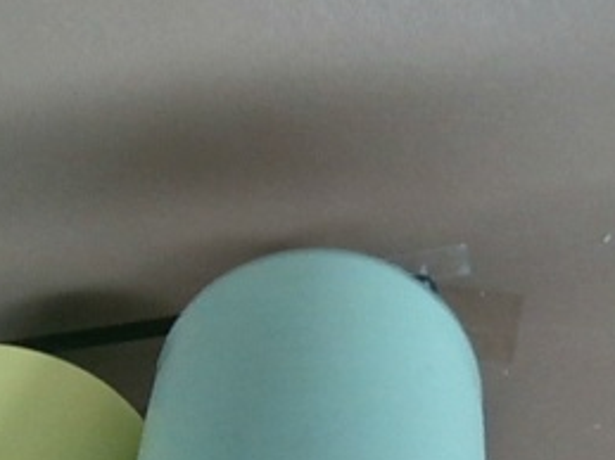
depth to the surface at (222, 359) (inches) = 6.6
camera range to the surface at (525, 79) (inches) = 10.4
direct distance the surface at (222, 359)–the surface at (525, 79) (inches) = 5.5
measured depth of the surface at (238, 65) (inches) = 10.5
